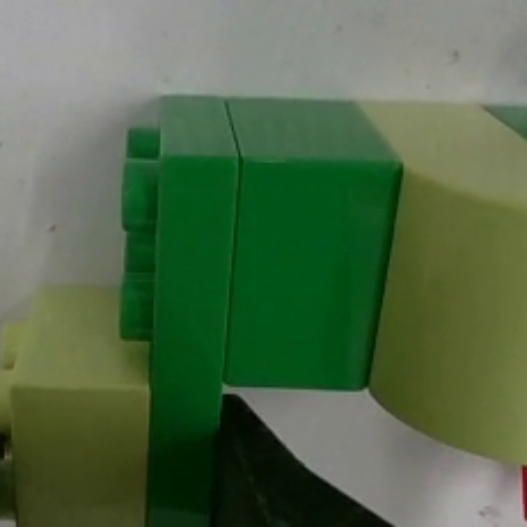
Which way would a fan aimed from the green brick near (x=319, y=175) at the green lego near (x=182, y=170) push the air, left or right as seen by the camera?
left
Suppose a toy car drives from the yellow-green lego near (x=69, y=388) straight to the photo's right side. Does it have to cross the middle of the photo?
yes
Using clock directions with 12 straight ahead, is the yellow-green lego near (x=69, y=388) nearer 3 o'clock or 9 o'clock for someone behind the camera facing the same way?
9 o'clock
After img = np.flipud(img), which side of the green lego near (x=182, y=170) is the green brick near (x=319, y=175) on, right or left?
right
